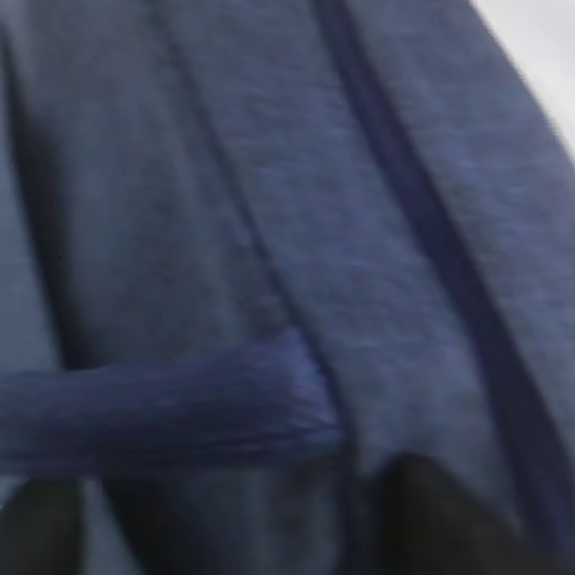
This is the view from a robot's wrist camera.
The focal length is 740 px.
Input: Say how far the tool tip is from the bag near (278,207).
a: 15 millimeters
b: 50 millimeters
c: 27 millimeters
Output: b
